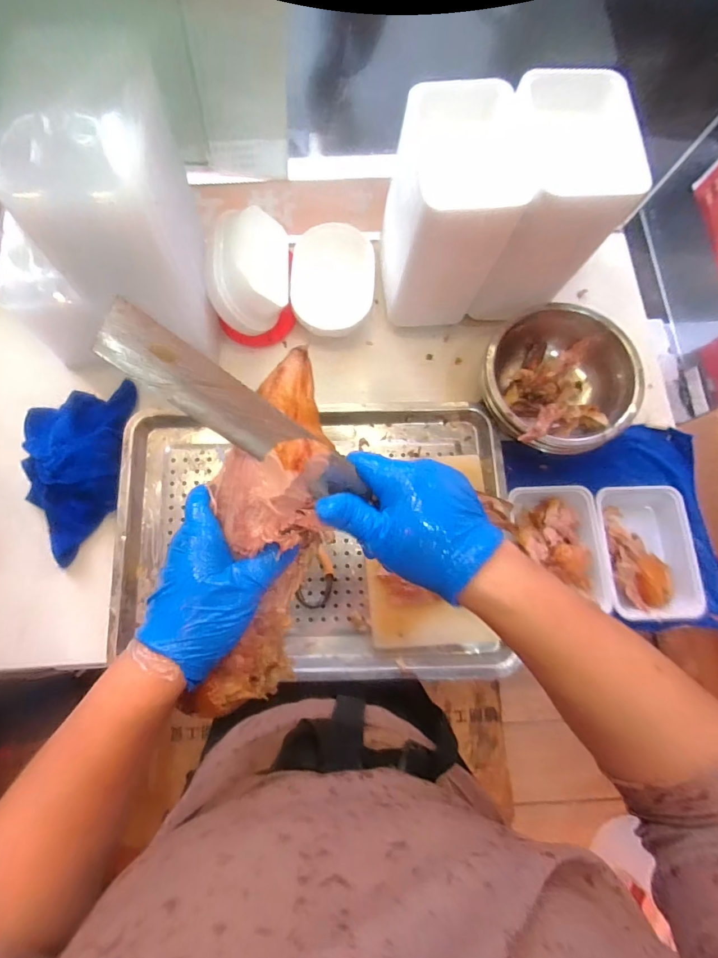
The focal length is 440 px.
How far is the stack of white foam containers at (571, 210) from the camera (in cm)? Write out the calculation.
Endpoints: (565, 69), (510, 319)
Physical size ≈ 32.2 cm
Apparent size = √((565 − 510)² + (319 − 69)²) = 256 px
Distance from the camera = focal length × physical size ÷ apparent size = 440 × 32.2 ÷ 256 = 55.3 cm
